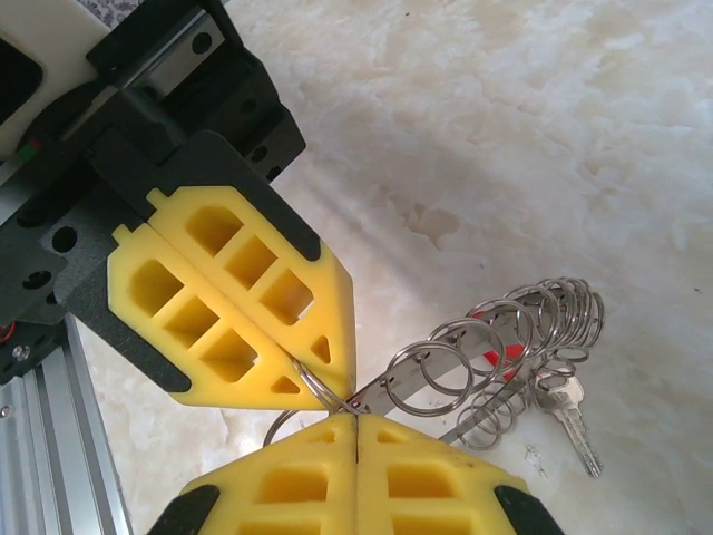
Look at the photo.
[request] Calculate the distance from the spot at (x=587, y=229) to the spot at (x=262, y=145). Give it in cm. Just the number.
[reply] 21.1
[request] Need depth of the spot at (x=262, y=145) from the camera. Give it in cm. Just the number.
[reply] 14.5
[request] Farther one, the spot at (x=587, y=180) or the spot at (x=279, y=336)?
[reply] spot at (x=587, y=180)
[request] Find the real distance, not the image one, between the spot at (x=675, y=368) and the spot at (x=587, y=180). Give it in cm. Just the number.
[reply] 12.7
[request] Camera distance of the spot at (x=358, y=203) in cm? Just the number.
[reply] 34.1
